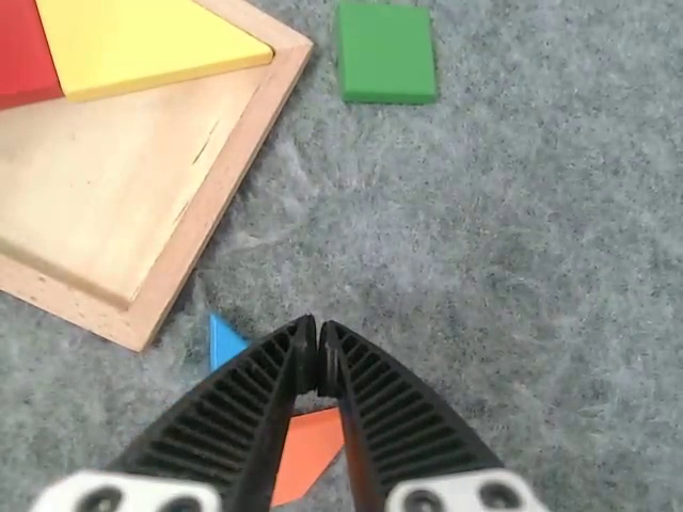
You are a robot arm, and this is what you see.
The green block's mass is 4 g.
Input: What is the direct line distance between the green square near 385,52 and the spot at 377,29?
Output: ~0.9 centimetres
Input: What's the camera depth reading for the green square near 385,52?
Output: ~18.0 centimetres
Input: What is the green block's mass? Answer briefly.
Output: 4 g
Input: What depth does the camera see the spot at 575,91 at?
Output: ~20.5 centimetres
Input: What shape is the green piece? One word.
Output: Square
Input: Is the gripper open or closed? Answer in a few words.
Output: It is closed.
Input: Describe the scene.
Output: A wooden tray holding red and yellow pieces sits at the upper left on a mottled grey surface. A green block lies at the top, and blue and orange pieces are partly hidden behind a black gripper at the bottom.
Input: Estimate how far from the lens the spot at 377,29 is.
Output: ~18.0 centimetres
